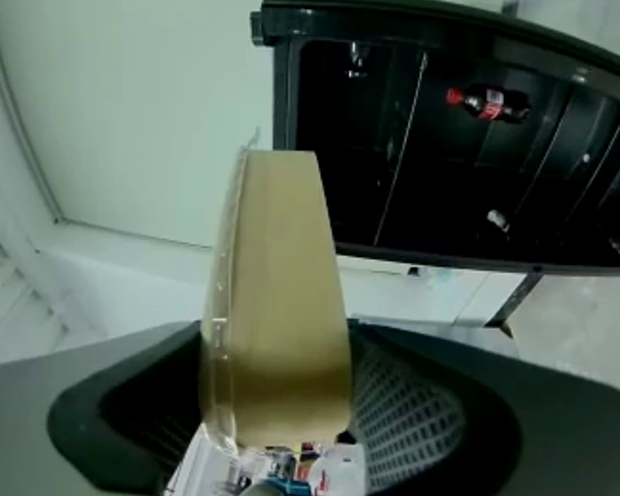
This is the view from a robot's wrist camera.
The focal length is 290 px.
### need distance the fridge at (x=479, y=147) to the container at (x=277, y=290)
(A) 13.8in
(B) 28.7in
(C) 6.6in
(B)

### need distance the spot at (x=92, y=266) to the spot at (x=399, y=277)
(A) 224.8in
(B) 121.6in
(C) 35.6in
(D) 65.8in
(D)

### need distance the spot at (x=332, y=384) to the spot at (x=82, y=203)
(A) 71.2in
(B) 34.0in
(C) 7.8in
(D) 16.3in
(A)

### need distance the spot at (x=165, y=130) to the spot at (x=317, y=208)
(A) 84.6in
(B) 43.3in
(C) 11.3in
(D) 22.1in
(B)

